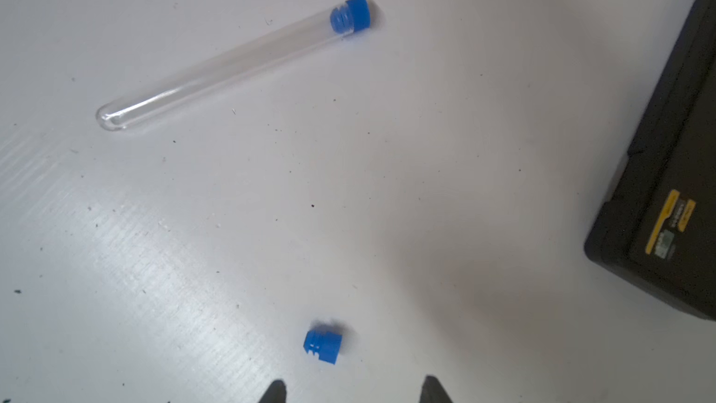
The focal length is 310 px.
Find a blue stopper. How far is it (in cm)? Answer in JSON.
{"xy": [323, 341], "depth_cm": 18.6}
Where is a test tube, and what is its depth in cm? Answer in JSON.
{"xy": [344, 19], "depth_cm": 18.4}
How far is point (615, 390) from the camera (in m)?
0.222
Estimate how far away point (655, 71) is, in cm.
21.8
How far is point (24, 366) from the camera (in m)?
0.177
